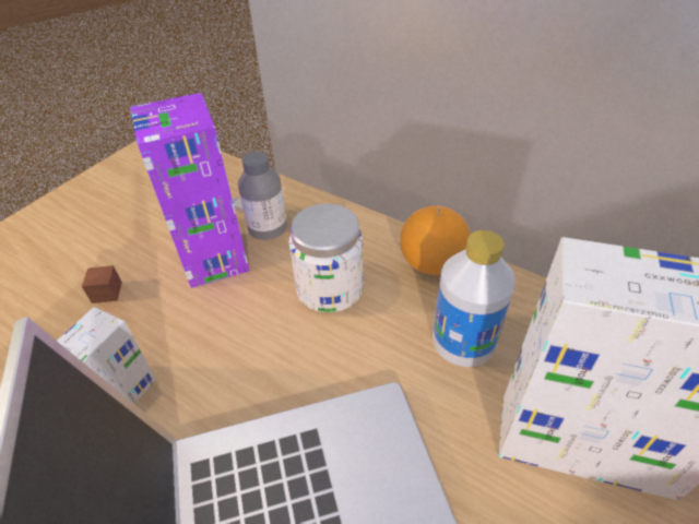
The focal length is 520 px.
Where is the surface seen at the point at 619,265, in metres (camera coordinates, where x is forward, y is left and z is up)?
(0.317, -0.166, -0.002)

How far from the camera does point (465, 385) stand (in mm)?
498

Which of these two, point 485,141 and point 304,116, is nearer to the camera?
point 485,141

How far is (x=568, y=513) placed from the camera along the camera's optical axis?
41.4cm

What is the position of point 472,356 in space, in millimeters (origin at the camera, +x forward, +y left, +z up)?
(500, -119, -92)

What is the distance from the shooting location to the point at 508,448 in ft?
1.418

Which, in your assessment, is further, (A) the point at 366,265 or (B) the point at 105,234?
(B) the point at 105,234

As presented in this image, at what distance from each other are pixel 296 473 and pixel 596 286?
0.917ft

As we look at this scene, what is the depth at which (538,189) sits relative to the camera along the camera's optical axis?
2.747 feet

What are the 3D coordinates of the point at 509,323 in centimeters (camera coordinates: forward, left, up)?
(54.9, -17.0, -6.6)

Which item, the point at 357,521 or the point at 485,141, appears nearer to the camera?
the point at 357,521

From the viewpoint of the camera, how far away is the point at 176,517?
40.2cm

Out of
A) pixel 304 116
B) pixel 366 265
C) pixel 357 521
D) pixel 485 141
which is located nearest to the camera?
pixel 357 521

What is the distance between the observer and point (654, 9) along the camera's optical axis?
1.978 ft

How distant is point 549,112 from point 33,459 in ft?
2.410

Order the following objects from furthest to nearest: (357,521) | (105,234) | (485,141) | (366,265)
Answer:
(485,141) → (105,234) → (366,265) → (357,521)

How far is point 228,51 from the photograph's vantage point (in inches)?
105.00

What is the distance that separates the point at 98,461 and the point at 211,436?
13.4cm

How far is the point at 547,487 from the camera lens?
429 millimetres

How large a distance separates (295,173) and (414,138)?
0.341 metres

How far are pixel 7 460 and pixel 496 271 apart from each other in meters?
0.360

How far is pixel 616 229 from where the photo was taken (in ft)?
2.641

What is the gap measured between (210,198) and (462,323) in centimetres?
27.8
